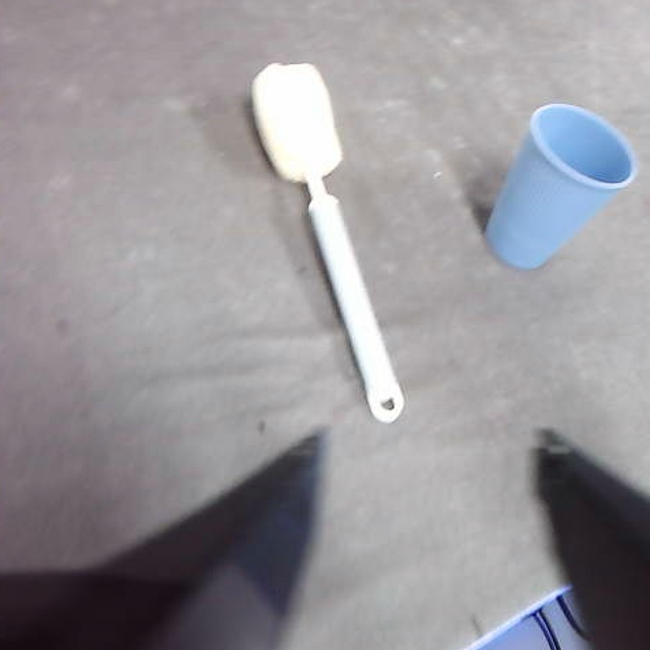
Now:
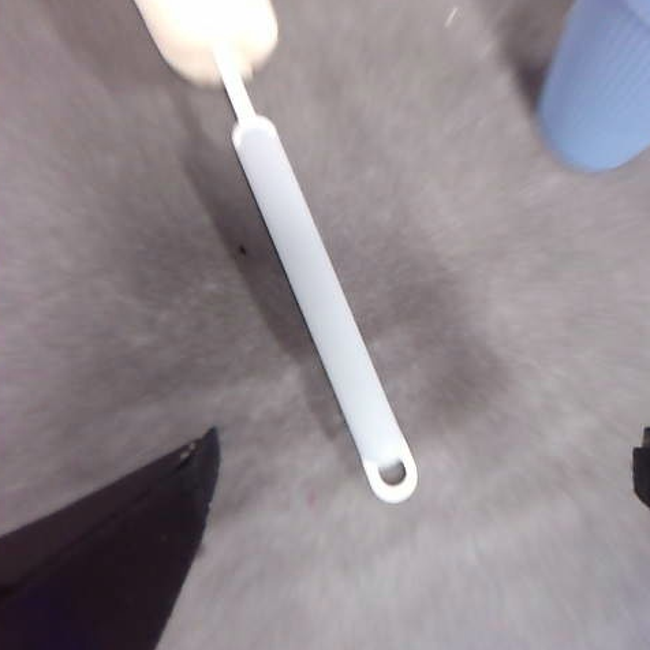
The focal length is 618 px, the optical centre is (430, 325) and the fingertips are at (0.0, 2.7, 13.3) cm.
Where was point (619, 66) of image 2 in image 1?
[536, 191]
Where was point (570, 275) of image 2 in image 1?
[501, 320]
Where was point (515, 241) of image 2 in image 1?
[469, 296]
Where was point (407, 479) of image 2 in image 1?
[395, 410]
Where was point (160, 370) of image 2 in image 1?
[248, 324]
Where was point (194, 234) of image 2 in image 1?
[274, 256]
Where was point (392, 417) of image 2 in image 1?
[391, 370]
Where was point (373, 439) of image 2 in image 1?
[378, 380]
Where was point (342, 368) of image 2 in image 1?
[362, 335]
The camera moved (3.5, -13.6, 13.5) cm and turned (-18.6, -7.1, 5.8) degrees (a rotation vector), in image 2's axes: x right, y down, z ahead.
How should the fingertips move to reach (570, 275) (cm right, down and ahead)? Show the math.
Same point in image 1: (501, 320)
Lens distortion: small
Corrected for the turn = (501, 320) rotated by (18.6, 7.1, -5.8) degrees = (576, 97)
Parallax in y = 97 - 275 = -178 px
Pixels from centre = 97 - 325 = -228 px
Depth = (focal length * move down - pixels from centre * move ahead) / parallax = (618 * (-13.6) - (-228) * 13.5) / (-178) = (-8404.8 - (-3078)) / (-178) = -5326.8 / (-178) = 29.9 cm
Right of the camera = (x - centre x) * depth / focal length = (570 - 430) * 29.9 / 618 = 6.8 cm
Down from the camera = (y - centre y) * depth / focal length = (275 - 325) * 29.9 / 618 = -2.4 cm
Offset = (right, down, depth) - fingertips = (6.8, -2.4, 29.9) - (0.0, 2.7, 13.3) = (6.8, -5.1, 16.6) cm
Between the fingers? no
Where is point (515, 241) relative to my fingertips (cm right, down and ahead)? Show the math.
Same point in image 1: (469, 296)
Lens distortion: small
Corrected for the turn = (469, 296) rotated by (18.6, 7.1, -5.8) degrees = (539, 74)
Parallax in y = 74 - 241 = -167 px
Pixels from centre = 74 - 325 = -251 px
Depth = (focal length * move down - pixels from centre * move ahead) / parallax = (618 * (-13.6) - (-251) * 13.5) / (-167) = (-8404.8 - (-3388.5)) / (-167) = -5016.3 / (-167) = 30.0 cm
Right of the camera = (x - centre x) * depth / focal length = (515 - 430) * 30.0 / 618 = 4.1 cm
Down from the camera = (y - centre y) * depth / focal length = (241 - 325) * 30.0 / 618 = -4.1 cm
Offset = (right, down, depth) - fingertips = (4.1, -4.1, 30.0) - (0.0, 2.7, 13.3) = (4.1, -6.8, 16.7) cm
Between the fingers? no
